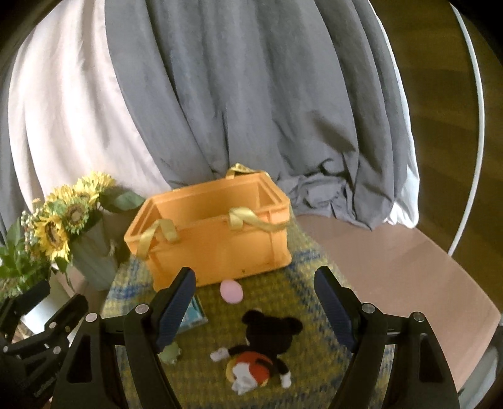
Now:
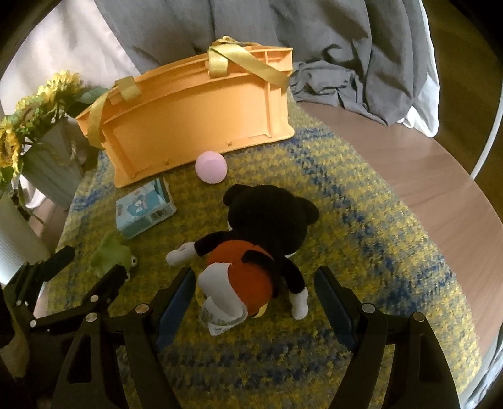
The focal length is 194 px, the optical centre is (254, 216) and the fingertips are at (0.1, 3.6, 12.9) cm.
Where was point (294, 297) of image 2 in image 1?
[282, 376]
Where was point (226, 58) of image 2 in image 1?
[241, 220]
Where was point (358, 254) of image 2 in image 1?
[327, 350]
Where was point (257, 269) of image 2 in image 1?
[262, 366]
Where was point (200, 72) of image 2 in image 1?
[223, 228]
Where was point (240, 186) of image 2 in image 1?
[253, 312]
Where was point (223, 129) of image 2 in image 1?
[239, 262]
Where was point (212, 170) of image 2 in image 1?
[232, 295]
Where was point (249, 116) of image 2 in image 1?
[257, 252]
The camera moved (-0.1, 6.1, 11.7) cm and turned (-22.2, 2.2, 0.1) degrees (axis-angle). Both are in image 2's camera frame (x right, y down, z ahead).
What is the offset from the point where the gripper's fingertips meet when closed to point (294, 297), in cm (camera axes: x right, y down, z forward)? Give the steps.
Match in image 1: (282, 376)
Lens distortion: too large to triangulate
Depth by eye ≈ 12.0 cm
Right of the camera ≈ 2.7 cm
Down from the camera ≈ 5.4 cm
From the fingertips = (right, down, depth) - fingertips = (2.7, 5.4, 12.0) - (0.1, 3.6, 12.9) = (2.6, 1.8, -0.9) cm
Would the fingertips close on that exact spot? maybe
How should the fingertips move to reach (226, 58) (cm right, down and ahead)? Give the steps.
Match in image 1: (241, 220)
Lens distortion: too large to triangulate
Depth by eye ≈ 15.2 cm
Right of the camera ≈ -3.0 cm
Down from the camera ≈ -16.5 cm
From the fingertips = (right, down, depth) - fingertips = (-3.0, -16.5, 15.2) - (0.1, 3.6, 12.9) = (-3.1, -20.1, 2.3) cm
Would the fingertips close on that exact spot? no
